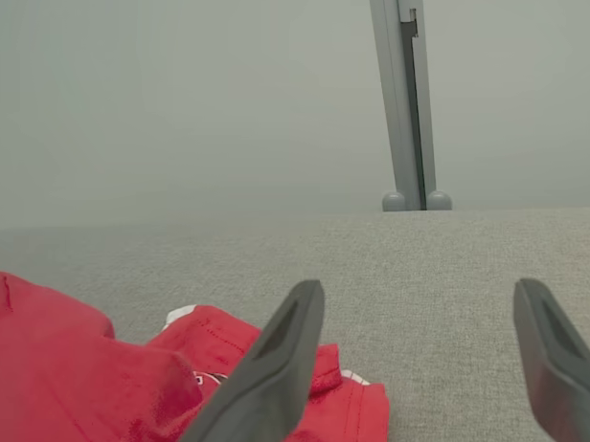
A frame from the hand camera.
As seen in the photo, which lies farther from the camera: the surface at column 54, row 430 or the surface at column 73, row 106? surface at column 73, row 106
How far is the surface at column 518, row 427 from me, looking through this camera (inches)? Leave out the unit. 7.6
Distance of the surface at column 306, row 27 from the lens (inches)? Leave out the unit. 27.1
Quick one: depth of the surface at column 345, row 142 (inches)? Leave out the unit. 29.5
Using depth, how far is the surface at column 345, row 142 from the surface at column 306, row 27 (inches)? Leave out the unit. 6.7
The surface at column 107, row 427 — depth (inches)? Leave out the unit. 6.4
